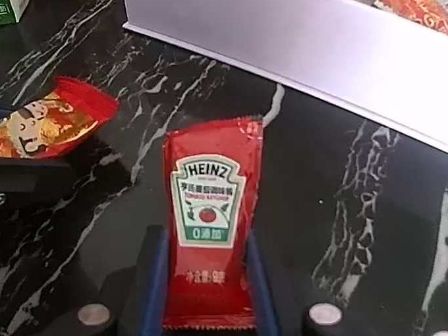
**left or right: which way does the red Heinz ketchup packet at pixel (x=211, y=161) go to reach the red snack packet at pixel (x=46, y=128)?
Options: left | right**
left

**Based on the photo, is the red Heinz ketchup packet at pixel (x=211, y=161) narrow enough to grip with fingers that open to 1 centimeter?
Options: Yes | No**
No

